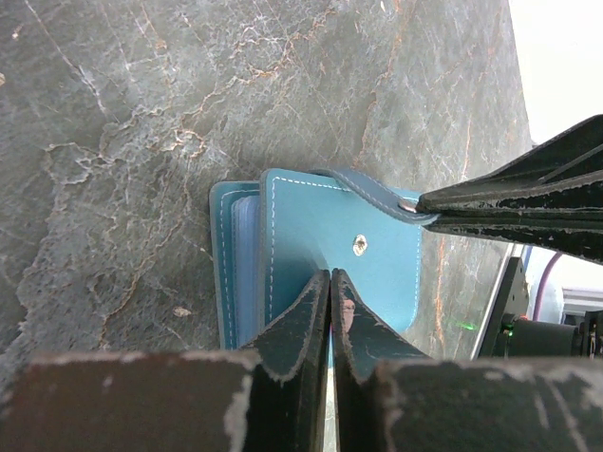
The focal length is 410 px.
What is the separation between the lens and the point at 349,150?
0.198 meters

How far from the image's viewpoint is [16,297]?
0.099 m

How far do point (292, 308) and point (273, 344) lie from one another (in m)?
0.024

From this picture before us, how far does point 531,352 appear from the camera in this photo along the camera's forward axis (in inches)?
13.03

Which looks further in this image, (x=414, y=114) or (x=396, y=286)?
(x=414, y=114)

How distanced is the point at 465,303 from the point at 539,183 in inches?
8.32

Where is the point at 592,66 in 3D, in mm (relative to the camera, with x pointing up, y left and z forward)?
(182, -331, 440)

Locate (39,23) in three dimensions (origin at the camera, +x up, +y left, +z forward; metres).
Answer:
(0.048, 0.062, 0.102)

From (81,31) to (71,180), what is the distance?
0.126ft

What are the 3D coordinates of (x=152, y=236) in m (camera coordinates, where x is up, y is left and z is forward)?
(-0.003, 0.043, 0.123)

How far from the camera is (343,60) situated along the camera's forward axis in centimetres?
19.3

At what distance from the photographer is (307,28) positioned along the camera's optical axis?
0.174 metres

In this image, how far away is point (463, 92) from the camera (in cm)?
31.5

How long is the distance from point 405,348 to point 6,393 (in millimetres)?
90

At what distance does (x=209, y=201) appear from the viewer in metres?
0.138

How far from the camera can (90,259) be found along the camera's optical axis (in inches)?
4.36

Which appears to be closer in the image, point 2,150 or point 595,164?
point 2,150

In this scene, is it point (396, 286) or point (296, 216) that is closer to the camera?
point (296, 216)

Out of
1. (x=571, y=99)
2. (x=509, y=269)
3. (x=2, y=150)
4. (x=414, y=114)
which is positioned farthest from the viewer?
(x=571, y=99)

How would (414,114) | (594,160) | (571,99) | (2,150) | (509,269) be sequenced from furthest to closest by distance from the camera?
1. (571,99)
2. (509,269)
3. (414,114)
4. (594,160)
5. (2,150)

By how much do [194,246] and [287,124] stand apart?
2.49 inches

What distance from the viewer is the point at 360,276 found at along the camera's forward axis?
0.169 m
